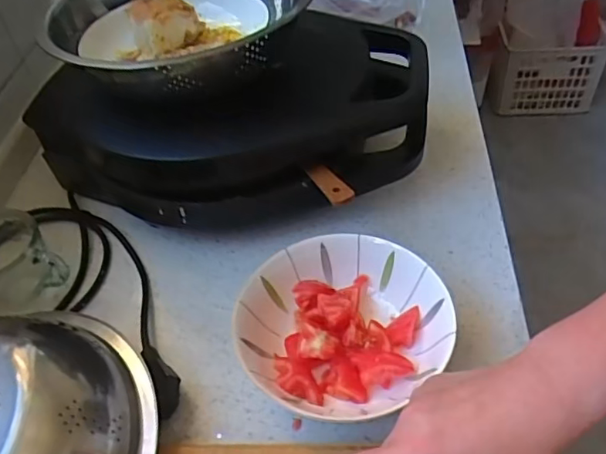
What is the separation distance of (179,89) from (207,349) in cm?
24.2

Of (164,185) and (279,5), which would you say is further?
(279,5)

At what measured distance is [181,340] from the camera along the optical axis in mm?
527

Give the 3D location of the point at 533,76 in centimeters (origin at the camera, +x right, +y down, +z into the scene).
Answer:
(77.3, -50.4, 186.3)

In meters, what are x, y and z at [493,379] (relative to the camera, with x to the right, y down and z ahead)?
(0.109, 0.087, 0.316)

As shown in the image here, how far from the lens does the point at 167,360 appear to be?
0.512m

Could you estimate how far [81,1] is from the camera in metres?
0.574

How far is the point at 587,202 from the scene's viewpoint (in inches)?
75.24

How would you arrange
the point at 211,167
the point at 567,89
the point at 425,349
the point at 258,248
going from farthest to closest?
the point at 567,89
the point at 258,248
the point at 211,167
the point at 425,349

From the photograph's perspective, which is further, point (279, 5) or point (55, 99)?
point (279, 5)

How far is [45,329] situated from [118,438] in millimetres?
121

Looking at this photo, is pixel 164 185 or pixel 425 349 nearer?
pixel 425 349

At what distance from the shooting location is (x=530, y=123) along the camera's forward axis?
76.54 inches

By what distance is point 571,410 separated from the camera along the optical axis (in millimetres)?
292

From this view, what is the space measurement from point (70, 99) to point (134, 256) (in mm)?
172

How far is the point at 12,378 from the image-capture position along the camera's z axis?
1.252 feet

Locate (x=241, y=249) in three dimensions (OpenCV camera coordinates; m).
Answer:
(-0.066, 0.024, 0.597)

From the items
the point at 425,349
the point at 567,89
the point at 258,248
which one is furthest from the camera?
the point at 567,89

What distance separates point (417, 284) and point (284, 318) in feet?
0.408

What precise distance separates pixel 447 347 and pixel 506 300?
120 millimetres

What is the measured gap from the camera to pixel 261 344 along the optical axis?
48.1cm

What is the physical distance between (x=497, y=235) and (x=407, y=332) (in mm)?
169

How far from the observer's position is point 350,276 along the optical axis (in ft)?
1.768
